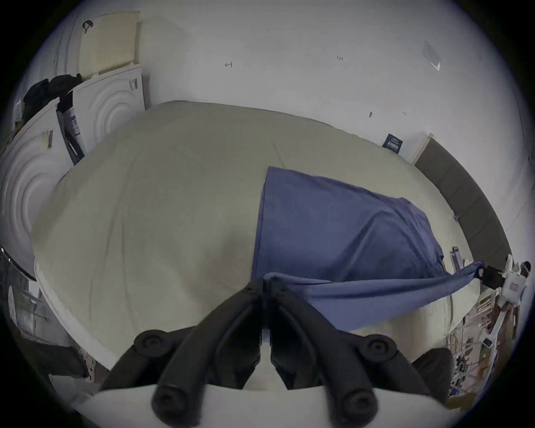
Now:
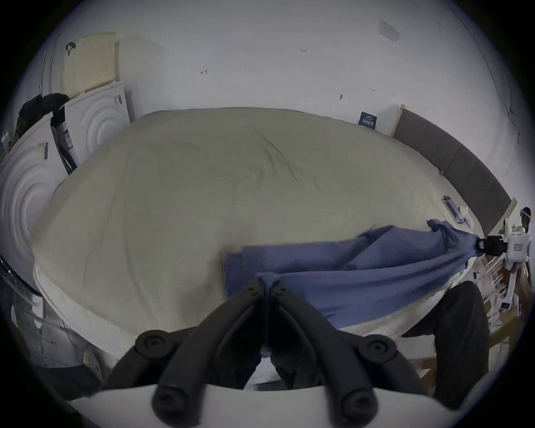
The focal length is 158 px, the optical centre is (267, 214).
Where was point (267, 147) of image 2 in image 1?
[283, 181]
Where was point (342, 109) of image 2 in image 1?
[368, 127]
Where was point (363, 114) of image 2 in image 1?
[389, 136]
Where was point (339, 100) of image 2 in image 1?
[367, 118]
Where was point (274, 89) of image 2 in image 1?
[301, 95]
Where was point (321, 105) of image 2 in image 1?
[348, 120]
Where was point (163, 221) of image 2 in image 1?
[162, 275]
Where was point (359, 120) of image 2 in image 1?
[384, 142]
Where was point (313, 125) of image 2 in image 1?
[336, 147]
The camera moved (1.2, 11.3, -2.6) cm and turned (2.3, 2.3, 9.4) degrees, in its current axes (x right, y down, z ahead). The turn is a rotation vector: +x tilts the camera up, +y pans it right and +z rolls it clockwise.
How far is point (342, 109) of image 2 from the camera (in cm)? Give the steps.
Match in image 1: (368, 127)
Lens distortion: too large to triangulate
Depth by eye ≈ 94.5 cm
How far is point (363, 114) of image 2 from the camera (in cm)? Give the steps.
Match in image 1: (389, 136)
Lens distortion: too large to triangulate
Depth by eye ≈ 96.0 cm
